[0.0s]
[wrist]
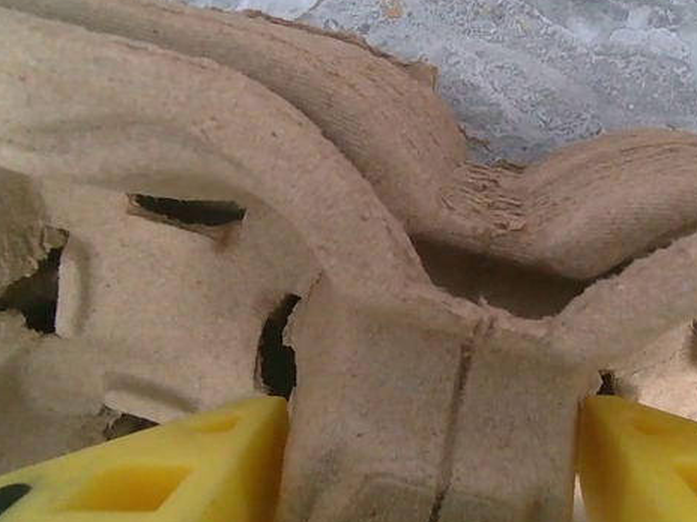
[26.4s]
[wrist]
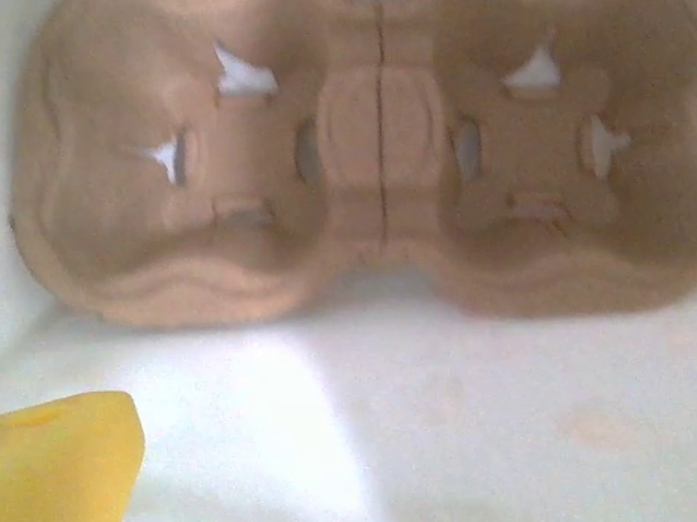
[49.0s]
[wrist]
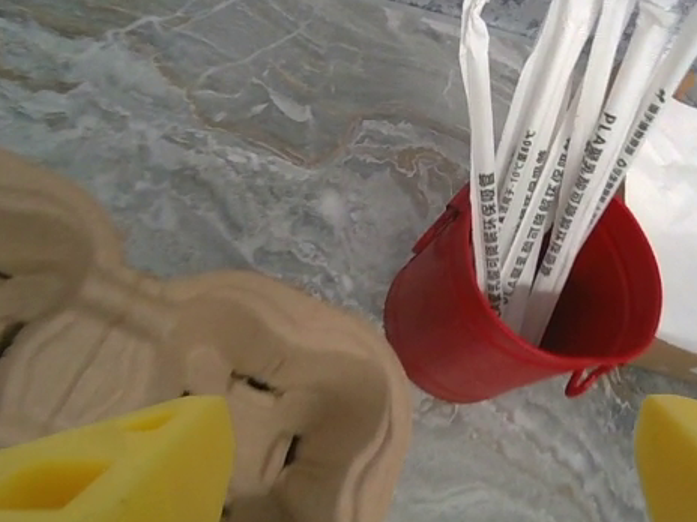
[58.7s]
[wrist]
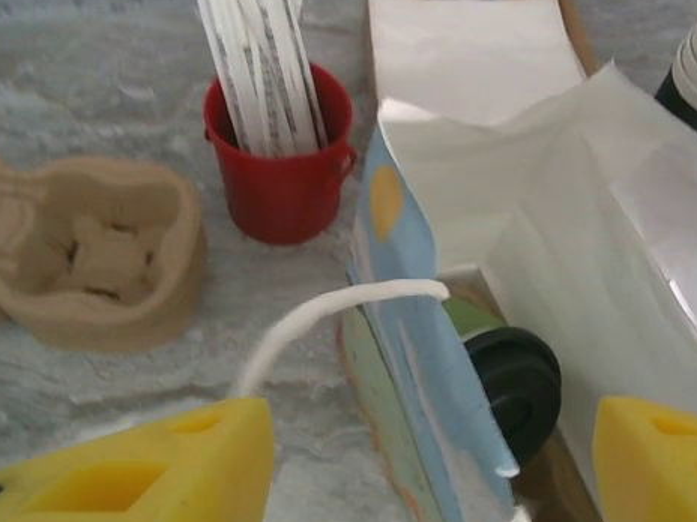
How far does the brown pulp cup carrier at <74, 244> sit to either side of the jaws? 22.9 centimeters left
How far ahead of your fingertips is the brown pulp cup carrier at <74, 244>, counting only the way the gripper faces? 25.6 centimeters
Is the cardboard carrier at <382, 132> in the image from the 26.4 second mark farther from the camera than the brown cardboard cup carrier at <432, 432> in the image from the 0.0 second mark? yep
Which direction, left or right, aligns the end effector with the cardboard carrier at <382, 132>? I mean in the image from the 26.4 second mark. left
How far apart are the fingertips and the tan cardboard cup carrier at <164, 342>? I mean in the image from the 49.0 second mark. 13.3 centimeters
